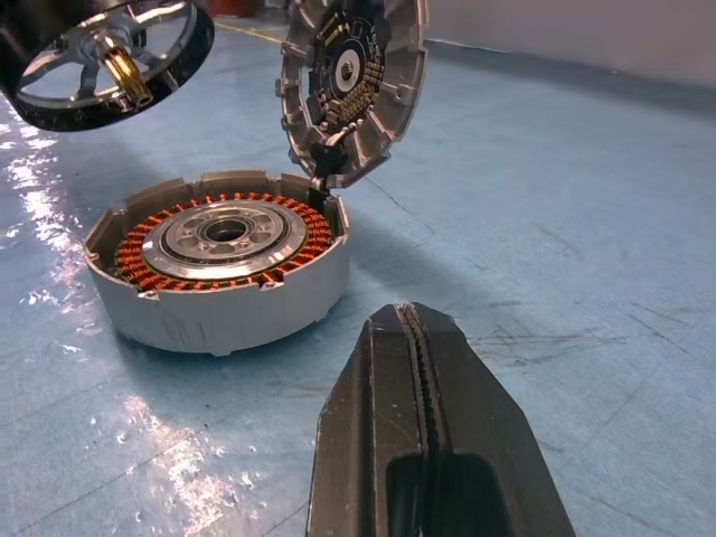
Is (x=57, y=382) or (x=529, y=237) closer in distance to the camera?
(x=57, y=382)

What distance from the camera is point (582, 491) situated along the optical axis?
115 millimetres

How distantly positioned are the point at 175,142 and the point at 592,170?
0.961 feet

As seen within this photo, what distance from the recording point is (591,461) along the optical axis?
12.2cm

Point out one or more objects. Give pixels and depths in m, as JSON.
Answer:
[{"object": "housing", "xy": [218, 263], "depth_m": 0.151}]

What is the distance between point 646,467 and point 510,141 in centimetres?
26.1

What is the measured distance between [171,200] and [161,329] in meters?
0.077

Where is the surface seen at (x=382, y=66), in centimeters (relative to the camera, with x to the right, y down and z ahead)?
(1.1, -7.5, 16.2)

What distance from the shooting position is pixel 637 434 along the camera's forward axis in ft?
0.424

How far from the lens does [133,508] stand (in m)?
0.111

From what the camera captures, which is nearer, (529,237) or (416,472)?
(416,472)

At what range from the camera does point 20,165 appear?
0.960ft

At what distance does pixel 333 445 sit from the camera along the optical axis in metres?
0.063

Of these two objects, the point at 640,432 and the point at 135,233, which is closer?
the point at 640,432

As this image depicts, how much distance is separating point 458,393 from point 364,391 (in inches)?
0.58

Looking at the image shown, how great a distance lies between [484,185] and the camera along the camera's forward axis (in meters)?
0.270

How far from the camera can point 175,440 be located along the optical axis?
12.7 centimetres

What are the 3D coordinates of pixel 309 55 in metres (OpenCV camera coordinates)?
(-0.019, -0.094, 0.194)
